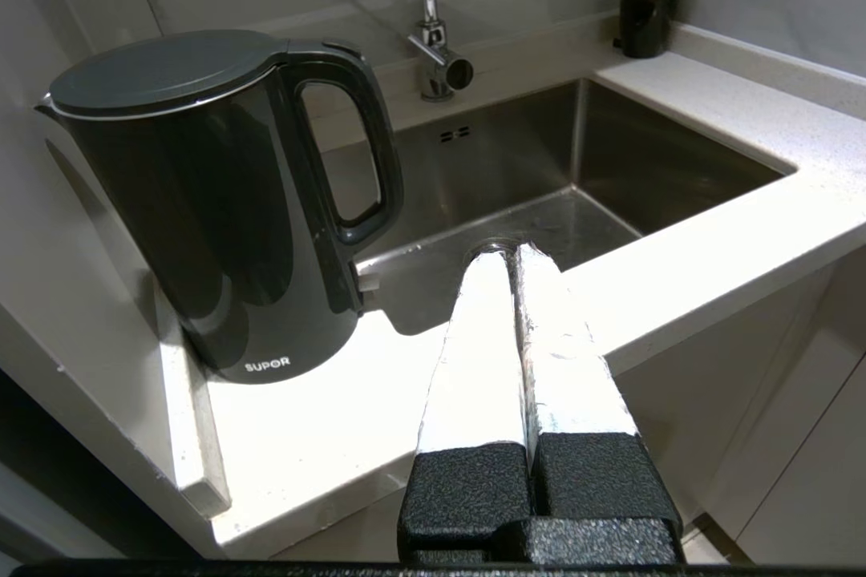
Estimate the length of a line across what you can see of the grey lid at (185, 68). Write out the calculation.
Real size: about 12.6 cm
Edges: (52, 97), (284, 47)
Size in pixels = sqrt((284 - 52)^2 + (97 - 47)^2) = 237 px
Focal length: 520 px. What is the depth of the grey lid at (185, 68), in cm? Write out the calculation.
Depth = focal length * real size / size in pixels = 520 * 12.6 / 237 = 27.6 cm
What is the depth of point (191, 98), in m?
0.272
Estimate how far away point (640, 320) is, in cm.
43.4
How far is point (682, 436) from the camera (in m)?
0.663
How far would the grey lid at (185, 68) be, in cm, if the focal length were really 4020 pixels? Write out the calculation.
Depth = focal length * real size / size in pixels = 4020 * 12.6 / 237 = 213.7 cm
